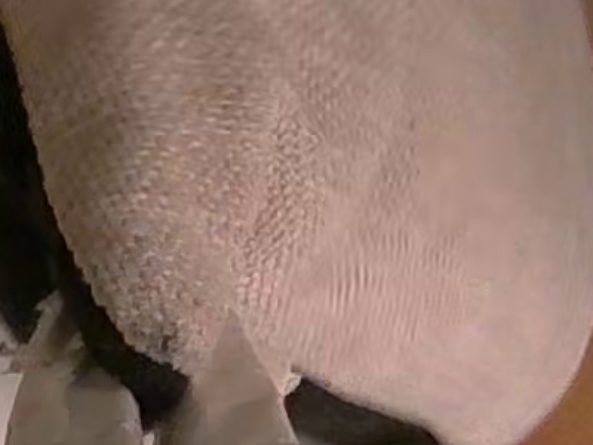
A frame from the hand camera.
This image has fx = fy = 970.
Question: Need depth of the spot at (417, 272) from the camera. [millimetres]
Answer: 205 millimetres

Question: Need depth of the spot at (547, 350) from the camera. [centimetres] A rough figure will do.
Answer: 28 centimetres

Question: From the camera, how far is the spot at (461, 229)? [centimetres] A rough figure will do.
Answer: 23 centimetres

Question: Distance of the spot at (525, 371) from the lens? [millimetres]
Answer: 265 millimetres

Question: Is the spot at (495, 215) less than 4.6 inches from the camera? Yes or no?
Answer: no

